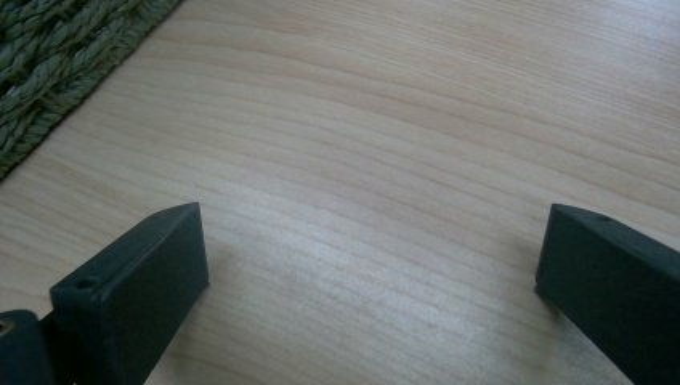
Input: Distance from the spot at pixel [52, 206] to the spot at pixel [445, 44]? Give it in cm.
Output: 14.9 cm
Input: Would you say the spot at pixel [445, 44] sits under 7 cm away from the camera? Yes or no?
Output: no
Input: Checking: how far is the spot at pixel [379, 42] from my camera right now? Give it in cm.
Output: 13.9 cm
Input: What's the depth of the spot at pixel [672, 251] in this frame? Give it in cm.
Output: 6.1 cm
Input: From the camera, how far is the spot at pixel [143, 286]? Give it in cm.
Output: 6.1 cm
Input: Determine whether the spot at pixel [379, 271] or the spot at pixel [642, 60] is closer to the camera.
Output: the spot at pixel [379, 271]
Input: What distance separates the spot at pixel [52, 206] from the camera? Give it in cm.
Output: 10.7 cm
Input: I'm wondering how far the spot at pixel [642, 60] is from the spot at pixel [379, 271]. Give it in cm.
Output: 13.4 cm
